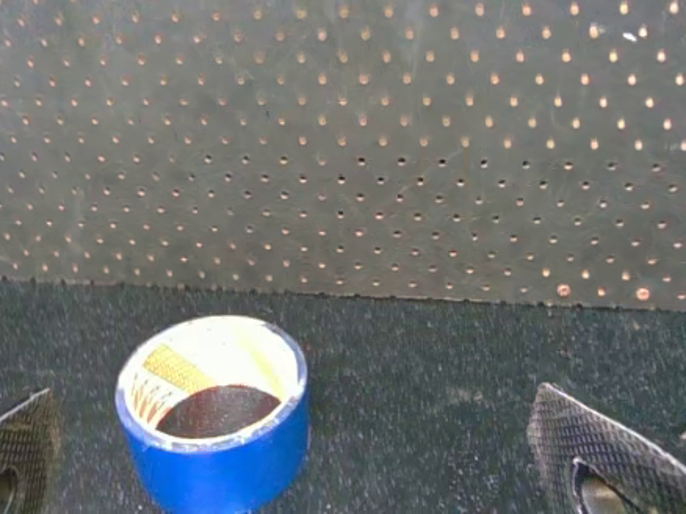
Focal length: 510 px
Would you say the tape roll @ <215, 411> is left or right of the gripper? Relative to my fingers, the tape roll @ <215, 411> is on my left.
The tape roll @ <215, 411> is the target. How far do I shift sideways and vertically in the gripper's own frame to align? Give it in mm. To center the tape roll @ <215, 411> on the tool axis, the gripper moves 48 mm left and 151 mm down.
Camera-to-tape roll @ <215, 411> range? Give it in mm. From the lens, the tape roll @ <215, 411> is about 291 mm away.
